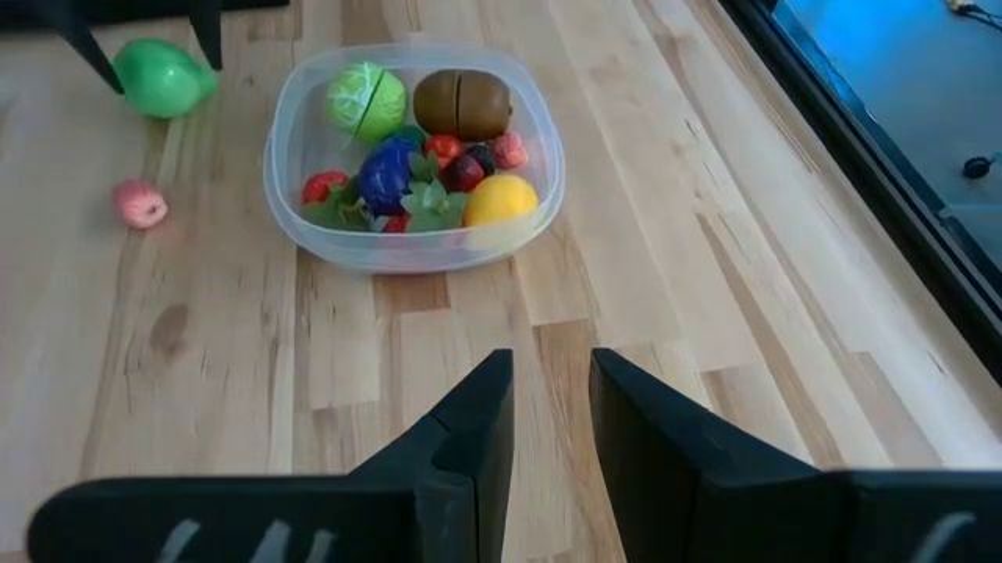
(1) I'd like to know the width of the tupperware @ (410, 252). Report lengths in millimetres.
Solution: 172 mm
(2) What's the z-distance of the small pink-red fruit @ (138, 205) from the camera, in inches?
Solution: 11.7 in
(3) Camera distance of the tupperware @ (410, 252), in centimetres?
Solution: 26.1 cm
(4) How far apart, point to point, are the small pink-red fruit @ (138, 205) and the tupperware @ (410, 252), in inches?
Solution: 6.8 in
